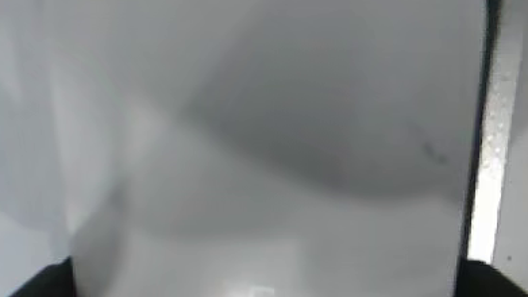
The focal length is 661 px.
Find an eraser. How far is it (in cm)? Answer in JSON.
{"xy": [264, 217], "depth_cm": 9.9}
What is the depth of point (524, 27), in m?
0.124
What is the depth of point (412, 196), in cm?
9.6
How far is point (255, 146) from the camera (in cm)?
9.5
